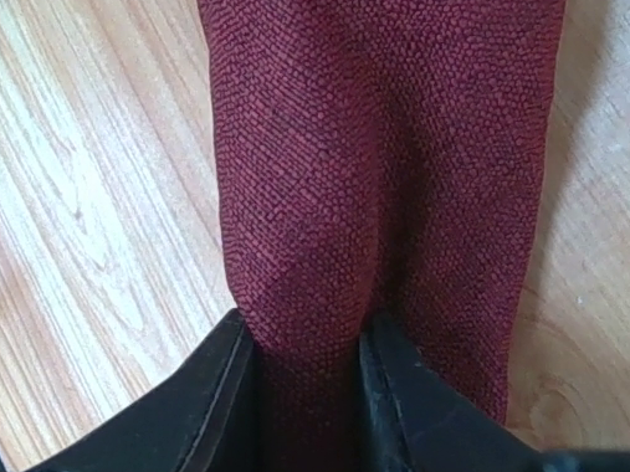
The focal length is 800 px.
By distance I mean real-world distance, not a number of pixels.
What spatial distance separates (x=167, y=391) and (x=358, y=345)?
3.8 centimetres

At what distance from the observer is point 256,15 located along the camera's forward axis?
12.7 centimetres

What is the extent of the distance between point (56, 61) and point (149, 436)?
15.0 cm

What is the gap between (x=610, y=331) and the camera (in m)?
0.141

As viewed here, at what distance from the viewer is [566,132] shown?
14.1 centimetres

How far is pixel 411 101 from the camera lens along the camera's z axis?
13.2 centimetres

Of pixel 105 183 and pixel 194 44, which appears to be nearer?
pixel 194 44

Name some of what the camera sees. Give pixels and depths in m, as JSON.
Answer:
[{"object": "napkin", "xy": [380, 72], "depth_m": 0.131}]

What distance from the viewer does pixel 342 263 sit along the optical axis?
0.125m

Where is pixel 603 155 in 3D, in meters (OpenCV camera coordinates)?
(0.050, -0.014, 0.138)

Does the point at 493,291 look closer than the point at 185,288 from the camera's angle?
Yes

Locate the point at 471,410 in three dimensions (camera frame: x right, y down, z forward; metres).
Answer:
(0.019, 0.021, 0.096)

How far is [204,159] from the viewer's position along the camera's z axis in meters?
0.187

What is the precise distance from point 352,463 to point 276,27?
71 millimetres

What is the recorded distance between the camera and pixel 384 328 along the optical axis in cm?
13.1

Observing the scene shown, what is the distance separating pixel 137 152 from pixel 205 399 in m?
0.111

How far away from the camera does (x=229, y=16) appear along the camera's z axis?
0.128 m

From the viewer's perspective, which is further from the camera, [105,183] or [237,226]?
[105,183]
